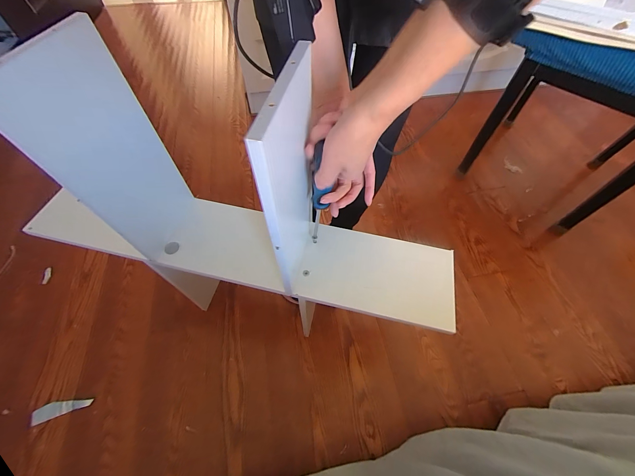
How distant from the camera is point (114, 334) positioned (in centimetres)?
68.2

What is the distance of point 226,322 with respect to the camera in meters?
0.704

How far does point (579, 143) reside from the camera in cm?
106.1

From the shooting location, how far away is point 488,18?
17.9cm

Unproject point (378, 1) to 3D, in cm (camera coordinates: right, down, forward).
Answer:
(6.8, -26.5, 30.3)

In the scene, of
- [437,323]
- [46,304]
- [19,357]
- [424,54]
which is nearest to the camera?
[424,54]

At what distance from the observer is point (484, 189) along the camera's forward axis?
935 millimetres

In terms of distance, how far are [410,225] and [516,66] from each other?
0.481 m

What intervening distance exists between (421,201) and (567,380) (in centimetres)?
59.0

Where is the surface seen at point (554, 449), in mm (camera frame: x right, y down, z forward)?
(281, 251, 321)

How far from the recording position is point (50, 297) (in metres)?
0.760

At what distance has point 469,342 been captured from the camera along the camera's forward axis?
2.275 feet

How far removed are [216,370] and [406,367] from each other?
463 mm

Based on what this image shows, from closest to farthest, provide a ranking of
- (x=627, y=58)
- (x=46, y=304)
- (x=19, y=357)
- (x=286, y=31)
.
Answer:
(x=286, y=31) → (x=627, y=58) → (x=19, y=357) → (x=46, y=304)

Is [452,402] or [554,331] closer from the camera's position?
[452,402]

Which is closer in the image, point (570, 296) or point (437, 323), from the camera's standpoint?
point (437, 323)

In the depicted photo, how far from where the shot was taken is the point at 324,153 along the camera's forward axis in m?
0.280

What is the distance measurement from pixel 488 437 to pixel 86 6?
242.2cm

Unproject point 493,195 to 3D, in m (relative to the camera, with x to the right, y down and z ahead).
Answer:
(0.600, -0.144, 0.920)

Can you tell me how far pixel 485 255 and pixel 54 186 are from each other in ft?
5.279

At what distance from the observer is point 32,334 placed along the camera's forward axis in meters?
0.686

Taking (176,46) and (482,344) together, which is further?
(176,46)

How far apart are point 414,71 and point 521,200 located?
0.954 m
